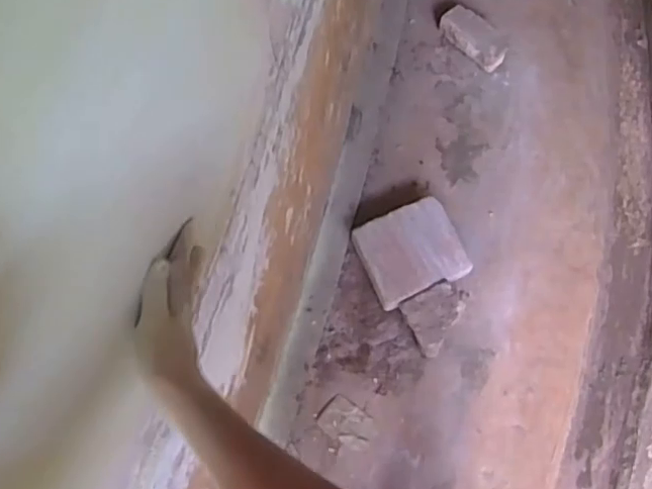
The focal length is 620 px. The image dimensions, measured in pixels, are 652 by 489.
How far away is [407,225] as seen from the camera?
1445mm

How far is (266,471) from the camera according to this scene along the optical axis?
45.2 cm

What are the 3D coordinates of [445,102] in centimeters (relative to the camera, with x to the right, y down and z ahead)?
(34.0, -38.8, 167.3)

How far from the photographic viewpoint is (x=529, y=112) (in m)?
1.682

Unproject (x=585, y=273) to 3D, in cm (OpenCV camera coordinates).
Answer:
(67.9, 6.2, 150.7)

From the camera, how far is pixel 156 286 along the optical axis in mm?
524

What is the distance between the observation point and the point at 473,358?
4.658 feet

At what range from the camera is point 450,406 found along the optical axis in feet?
4.548

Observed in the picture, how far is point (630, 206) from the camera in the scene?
1.634m

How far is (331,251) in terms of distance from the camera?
1514 mm

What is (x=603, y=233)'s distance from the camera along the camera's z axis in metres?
1.574
